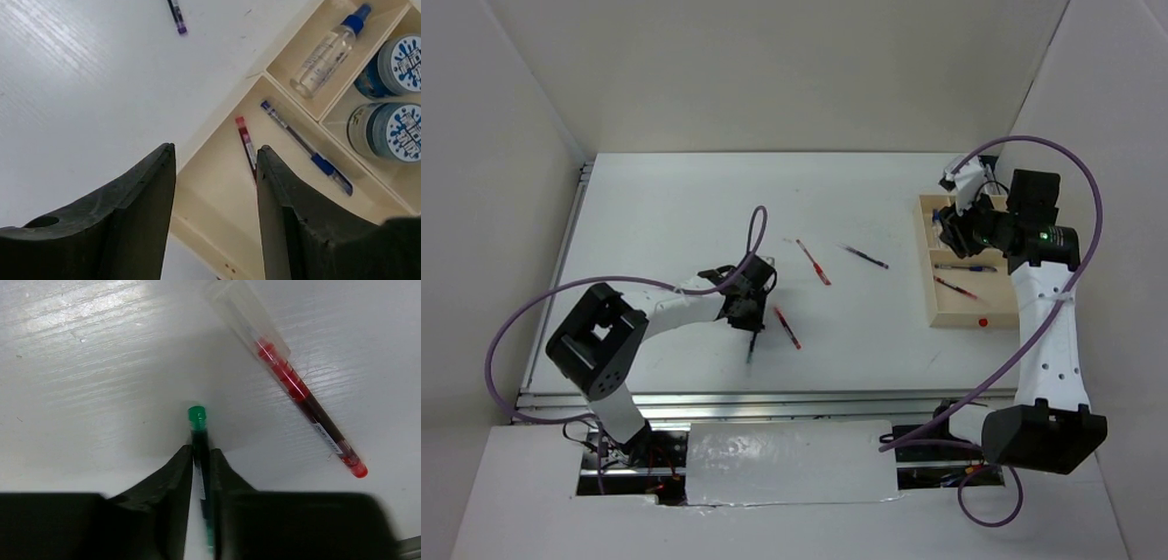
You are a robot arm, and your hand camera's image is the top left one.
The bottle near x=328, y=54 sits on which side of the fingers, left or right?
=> From what I can see, right.
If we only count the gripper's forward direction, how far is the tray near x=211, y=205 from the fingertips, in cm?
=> 10.2 cm more.
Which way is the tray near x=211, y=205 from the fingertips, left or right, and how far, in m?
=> Roughly 0.014 m to the left.
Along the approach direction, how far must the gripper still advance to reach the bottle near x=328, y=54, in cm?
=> 23.3 cm in the pointing direction.
